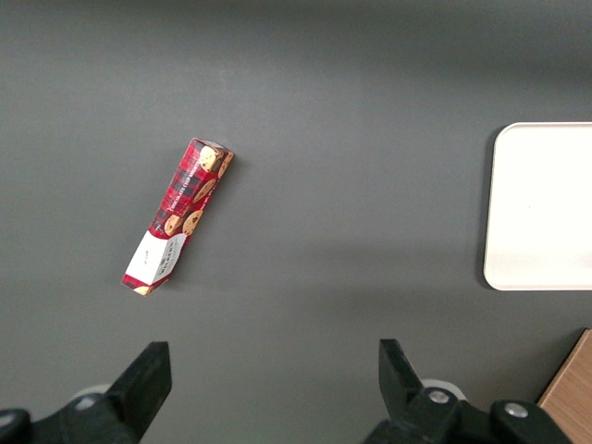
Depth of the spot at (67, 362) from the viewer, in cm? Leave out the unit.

58.0

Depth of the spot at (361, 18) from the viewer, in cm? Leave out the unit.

49.2

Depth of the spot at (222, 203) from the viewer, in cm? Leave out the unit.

53.6

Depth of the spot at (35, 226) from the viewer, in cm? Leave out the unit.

53.4

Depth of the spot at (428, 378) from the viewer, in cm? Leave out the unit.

62.6

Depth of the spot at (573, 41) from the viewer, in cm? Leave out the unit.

50.6

